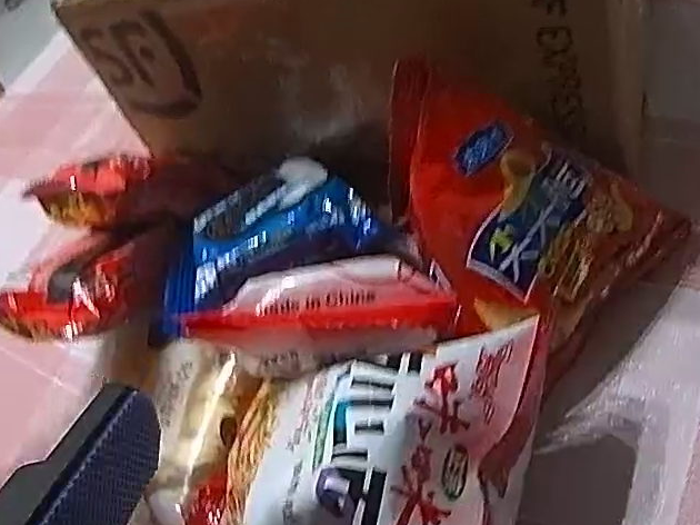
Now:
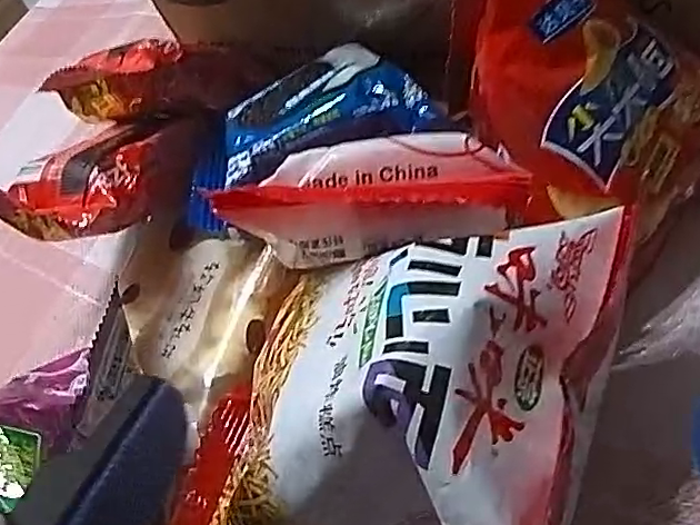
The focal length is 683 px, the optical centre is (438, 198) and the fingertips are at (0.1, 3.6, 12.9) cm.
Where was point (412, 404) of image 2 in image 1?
[355, 500]
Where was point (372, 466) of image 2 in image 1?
out of view
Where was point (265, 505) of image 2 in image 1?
out of view
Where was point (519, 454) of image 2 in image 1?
out of view
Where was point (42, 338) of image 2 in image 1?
[34, 426]
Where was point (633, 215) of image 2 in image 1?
[548, 324]
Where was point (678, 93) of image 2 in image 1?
[591, 209]
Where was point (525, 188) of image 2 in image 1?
[450, 308]
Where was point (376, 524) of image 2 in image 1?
out of view
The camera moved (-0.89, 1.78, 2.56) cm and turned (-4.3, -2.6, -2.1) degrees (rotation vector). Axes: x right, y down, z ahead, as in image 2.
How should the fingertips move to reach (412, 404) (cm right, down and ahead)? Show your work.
In image 1: (355, 500)
Lens distortion: too large to triangulate
Depth by eye ≈ 11.0 cm
Right of the camera = (x − centre x) × depth ÷ focal length = (412 − 438) × 11.0 ÷ 683 = -0.4 cm
Down from the camera = (y − centre y) × depth ÷ focal length = (404 − 198) × 11.0 ÷ 683 = 3.3 cm
From the fingertips = (right, down, depth) − fingertips = (-0.4, 3.3, 11.0) − (0.1, 3.6, 12.9) = (-0.5, -0.3, -1.9) cm
If I closed now, would that point be between the fingertips? yes
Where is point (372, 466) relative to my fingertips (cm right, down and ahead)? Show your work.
In image 1: out of view, so can't triangulate
Depth by eye ≈ 11.6 cm
Right of the camera ≈ -1.2 cm
Down from the camera ≈ 4.8 cm
From the fingertips = (right, down, depth) − fingertips = (-1.2, 4.8, 11.6) − (0.1, 3.6, 12.9) = (-1.3, 1.2, -1.3) cm
If I closed now, would that point be between the fingertips? yes
